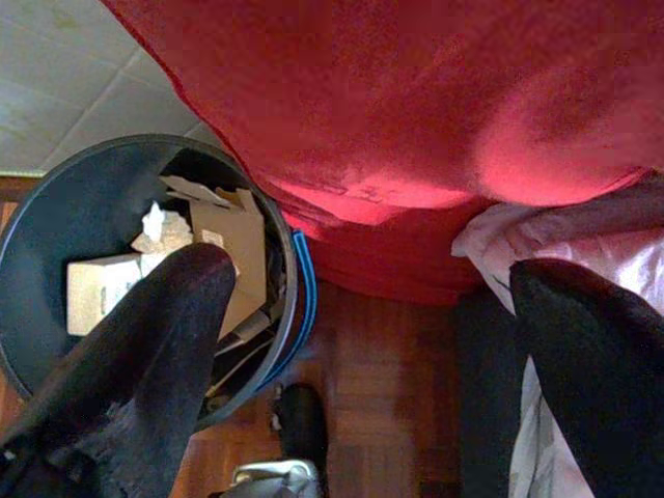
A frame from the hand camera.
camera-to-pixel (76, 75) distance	42 cm
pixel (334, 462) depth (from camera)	66 cm
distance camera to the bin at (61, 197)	45 cm
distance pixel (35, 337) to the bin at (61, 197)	15 cm
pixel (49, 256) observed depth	47 cm
